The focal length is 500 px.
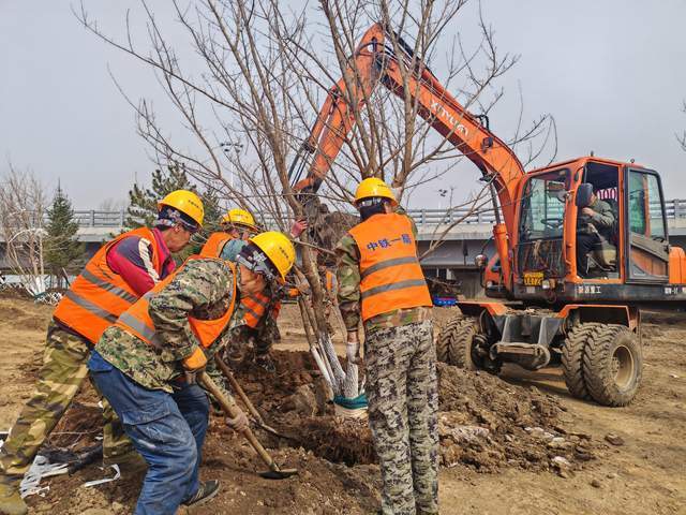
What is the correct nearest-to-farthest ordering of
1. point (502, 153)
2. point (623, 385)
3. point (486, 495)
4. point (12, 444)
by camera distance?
point (12, 444)
point (486, 495)
point (623, 385)
point (502, 153)

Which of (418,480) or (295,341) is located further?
(295,341)

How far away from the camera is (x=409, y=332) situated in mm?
3133

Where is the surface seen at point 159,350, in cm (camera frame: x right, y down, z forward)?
(-95, 48, 256)

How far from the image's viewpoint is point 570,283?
643 cm

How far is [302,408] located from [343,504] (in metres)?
2.06

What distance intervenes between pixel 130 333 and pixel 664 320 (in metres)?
18.4

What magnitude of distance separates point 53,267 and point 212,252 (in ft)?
76.5

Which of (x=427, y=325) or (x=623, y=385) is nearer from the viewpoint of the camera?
(x=427, y=325)

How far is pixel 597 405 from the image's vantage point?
610cm

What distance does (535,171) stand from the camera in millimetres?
7117

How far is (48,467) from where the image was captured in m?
3.58

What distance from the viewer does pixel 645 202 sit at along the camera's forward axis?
702 centimetres

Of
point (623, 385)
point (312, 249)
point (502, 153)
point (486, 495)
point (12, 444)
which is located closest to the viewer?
point (12, 444)

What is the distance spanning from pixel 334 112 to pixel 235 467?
10.7ft

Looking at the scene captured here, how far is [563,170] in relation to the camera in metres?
6.69

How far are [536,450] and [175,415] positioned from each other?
3302 mm

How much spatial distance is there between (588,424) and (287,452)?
11.2 ft

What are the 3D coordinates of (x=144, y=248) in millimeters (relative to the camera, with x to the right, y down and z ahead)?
(-1282, -59, 3193)

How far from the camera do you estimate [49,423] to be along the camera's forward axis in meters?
3.11

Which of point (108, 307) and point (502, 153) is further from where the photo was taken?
point (502, 153)

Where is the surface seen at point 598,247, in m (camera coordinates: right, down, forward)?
(3.46, -0.14, 6.70)

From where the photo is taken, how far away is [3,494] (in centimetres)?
293
